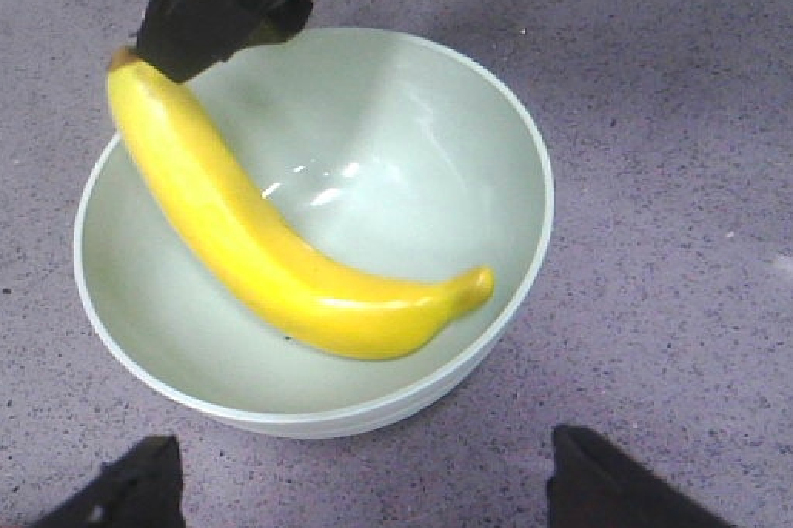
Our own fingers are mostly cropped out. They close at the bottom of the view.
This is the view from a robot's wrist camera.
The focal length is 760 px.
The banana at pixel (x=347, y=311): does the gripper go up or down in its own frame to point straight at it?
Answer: Down.
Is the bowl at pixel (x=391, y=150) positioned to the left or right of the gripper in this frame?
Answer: Right.
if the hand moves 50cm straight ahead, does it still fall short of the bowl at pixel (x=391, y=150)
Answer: No.
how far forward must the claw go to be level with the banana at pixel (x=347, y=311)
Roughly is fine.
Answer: 20cm.
